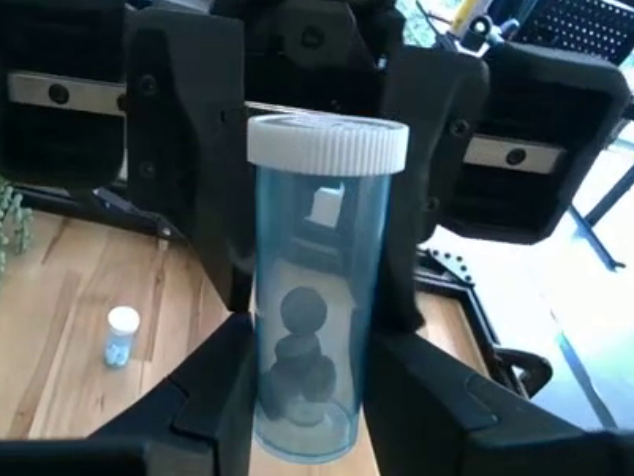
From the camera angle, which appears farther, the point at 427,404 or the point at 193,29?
the point at 193,29

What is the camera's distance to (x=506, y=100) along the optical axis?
0.166 m

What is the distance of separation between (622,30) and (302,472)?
86.61 inches

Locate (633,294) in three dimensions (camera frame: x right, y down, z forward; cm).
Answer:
(162.0, 29.5, 281.7)

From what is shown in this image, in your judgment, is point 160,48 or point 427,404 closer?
point 427,404

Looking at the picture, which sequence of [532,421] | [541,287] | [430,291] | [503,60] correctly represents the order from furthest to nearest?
[541,287] > [430,291] > [503,60] > [532,421]

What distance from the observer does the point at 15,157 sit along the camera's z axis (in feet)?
0.516

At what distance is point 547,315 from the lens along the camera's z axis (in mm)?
2376

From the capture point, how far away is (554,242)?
2.943 m

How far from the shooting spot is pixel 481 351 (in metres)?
0.675

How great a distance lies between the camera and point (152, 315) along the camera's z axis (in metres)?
0.520

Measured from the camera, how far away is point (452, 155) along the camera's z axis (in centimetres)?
16.9

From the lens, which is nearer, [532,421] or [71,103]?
[532,421]

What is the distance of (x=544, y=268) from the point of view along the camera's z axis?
8.834 feet

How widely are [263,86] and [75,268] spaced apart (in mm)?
444

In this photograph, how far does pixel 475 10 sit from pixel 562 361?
4.824ft

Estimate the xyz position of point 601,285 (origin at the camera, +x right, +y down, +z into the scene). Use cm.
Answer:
(144.1, 24.3, 277.2)

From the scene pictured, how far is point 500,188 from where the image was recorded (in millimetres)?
180

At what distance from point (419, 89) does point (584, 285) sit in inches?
113.32

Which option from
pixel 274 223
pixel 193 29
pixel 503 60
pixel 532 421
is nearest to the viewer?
pixel 532 421

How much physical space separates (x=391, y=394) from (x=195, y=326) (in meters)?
0.474

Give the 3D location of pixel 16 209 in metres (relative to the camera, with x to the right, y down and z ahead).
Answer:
(-0.298, -0.029, 0.479)

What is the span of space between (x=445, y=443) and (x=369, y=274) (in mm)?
32
